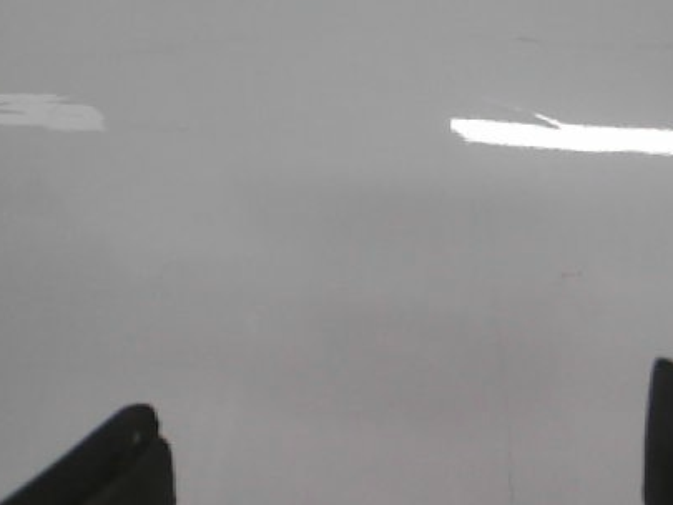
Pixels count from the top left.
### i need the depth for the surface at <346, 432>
approx. 36.6cm

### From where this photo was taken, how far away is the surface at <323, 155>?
approx. 36.1cm

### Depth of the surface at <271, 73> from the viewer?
approx. 36.5cm

